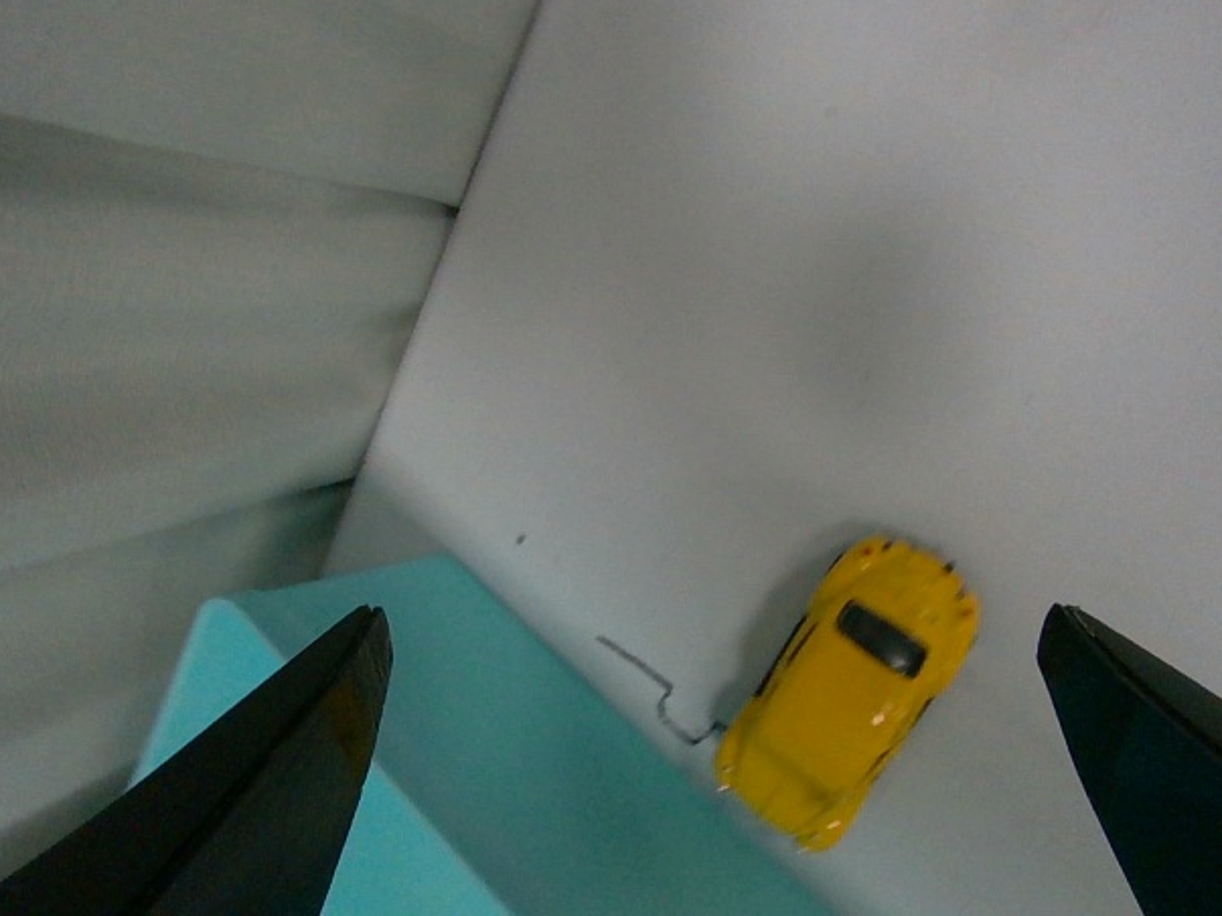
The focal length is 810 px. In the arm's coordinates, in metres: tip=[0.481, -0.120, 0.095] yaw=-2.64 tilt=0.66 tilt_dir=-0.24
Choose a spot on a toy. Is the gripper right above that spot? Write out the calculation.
Toy: pixel (884, 637)
Where the gripper would land: (926, 471)
Error right in the image: about -0.003 m
Error up in the image: about -0.044 m
Image right, in the arm's axes = (cos(yaw), sin(yaw)) = (cos(-2.64), sin(-2.64)) = (-0.877, -0.481)
Image up, in the arm's axes = (-sin(yaw), cos(yaw)) = (0.481, -0.877)
Move = error right * image right + error up * image up = -0.003 * (-0.877, -0.481) + (-0.044) * (0.481, -0.877) = (-0.019, 0.040) m
Goal = tip + move = (0.481, -0.120) + (-0.019, 0.040) = (0.462, -0.080) m
Length of the move = sqrt((-0.019)^2 + 0.040^2) = 0.044 m
Lined up (within 0.02 m)? 0.044 >= 0.02, so no
